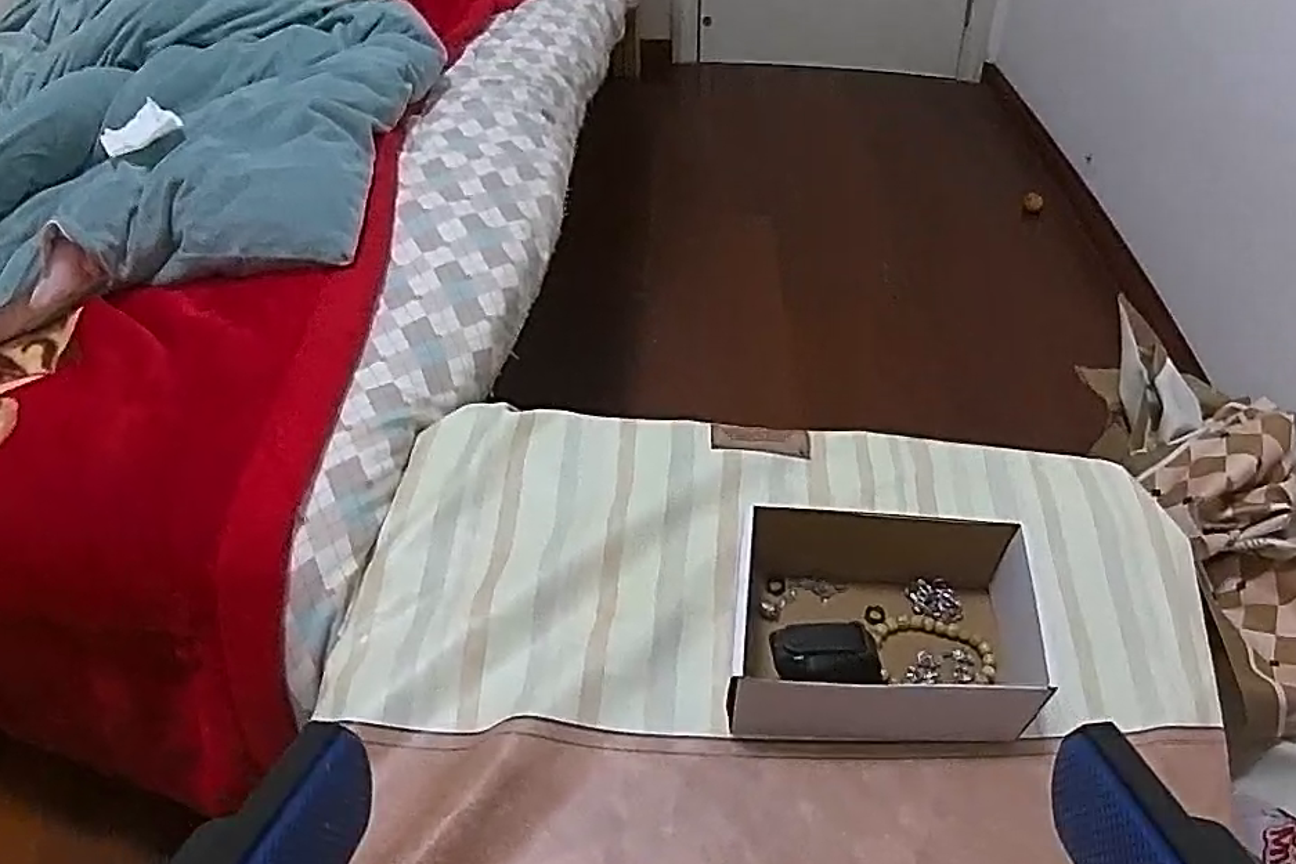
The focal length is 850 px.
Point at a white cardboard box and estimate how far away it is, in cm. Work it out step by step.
Pixel: (865, 550)
Opposite edges: (888, 741), (896, 514)
Size in the image = √((896 − 888)² + (741 − 514)²) = 227 px
Real size ≈ 14.1 cm
Distance from the camera = focal length × real size / size in the image = 850 × 14.1 / 227 = 52.8 cm
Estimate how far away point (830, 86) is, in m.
2.22
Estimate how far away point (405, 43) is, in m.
0.92
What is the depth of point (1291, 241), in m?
1.03
